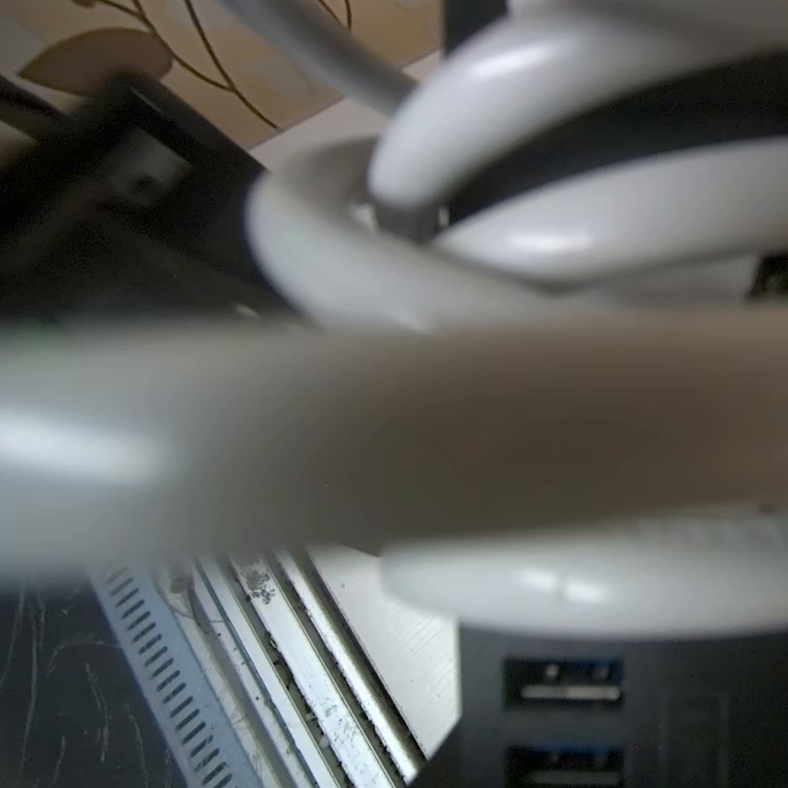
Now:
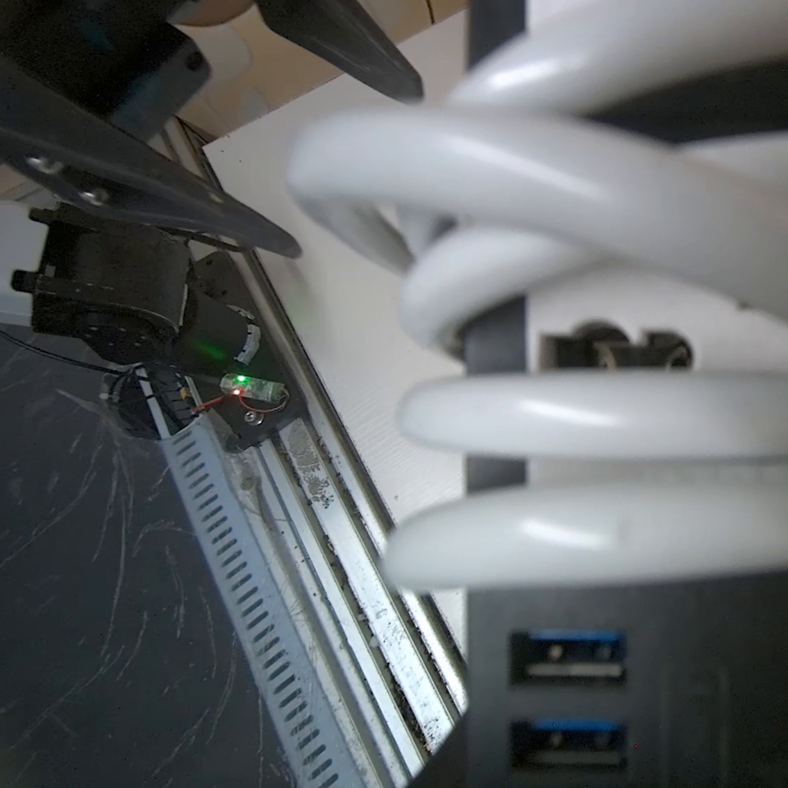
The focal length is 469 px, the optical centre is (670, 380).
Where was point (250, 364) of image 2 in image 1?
hidden
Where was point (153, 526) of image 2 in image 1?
[69, 641]
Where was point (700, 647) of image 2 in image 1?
moved
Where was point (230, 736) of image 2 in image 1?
out of view
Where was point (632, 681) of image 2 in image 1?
moved
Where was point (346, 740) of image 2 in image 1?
out of view
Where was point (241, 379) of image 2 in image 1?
hidden
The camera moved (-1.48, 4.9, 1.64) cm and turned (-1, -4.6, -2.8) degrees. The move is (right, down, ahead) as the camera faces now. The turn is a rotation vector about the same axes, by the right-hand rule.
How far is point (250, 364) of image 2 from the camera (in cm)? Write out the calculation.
Match in image 1: hidden, so can't triangulate
Estimated depth ~ 45.1 cm
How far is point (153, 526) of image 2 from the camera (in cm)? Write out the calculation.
Match in image 1: (69, 641)
Lens distortion: small, but non-square pixels can throw off triangulation
Estimated depth ~ 41.1 cm
